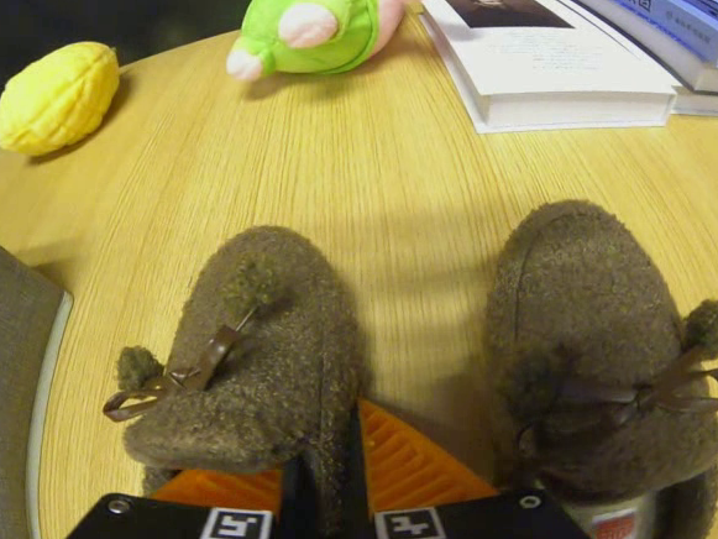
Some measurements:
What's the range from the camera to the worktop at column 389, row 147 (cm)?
~26.7 centimeters

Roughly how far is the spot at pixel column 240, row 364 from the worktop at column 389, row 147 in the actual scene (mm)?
~202 millimeters

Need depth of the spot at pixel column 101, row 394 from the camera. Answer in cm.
~19.5 centimeters

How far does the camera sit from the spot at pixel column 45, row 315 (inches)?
~8.3 inches

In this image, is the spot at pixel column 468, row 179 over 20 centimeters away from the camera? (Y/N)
Y

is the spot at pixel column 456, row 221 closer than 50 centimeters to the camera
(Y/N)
Y

